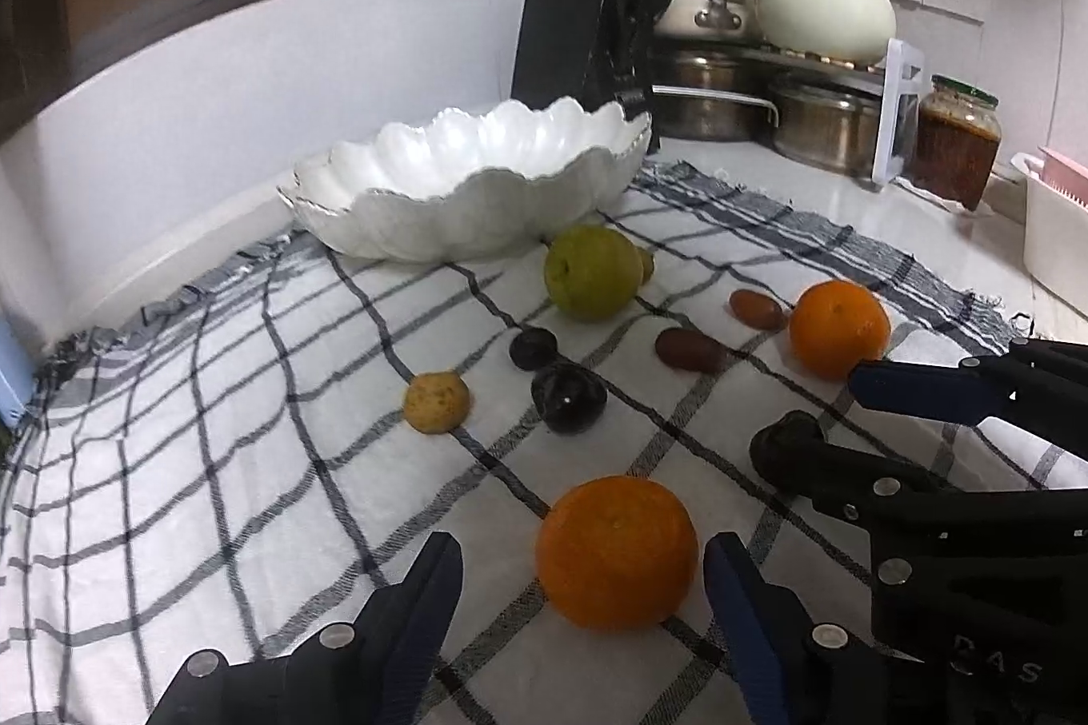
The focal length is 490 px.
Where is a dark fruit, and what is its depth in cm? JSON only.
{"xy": [568, 396], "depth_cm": 18.0}
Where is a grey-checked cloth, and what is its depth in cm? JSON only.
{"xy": [217, 476], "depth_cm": 18.3}
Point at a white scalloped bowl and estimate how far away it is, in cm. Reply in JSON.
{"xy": [461, 186], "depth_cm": 22.7}
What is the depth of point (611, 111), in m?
0.367
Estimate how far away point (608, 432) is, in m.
0.190
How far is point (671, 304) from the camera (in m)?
0.250
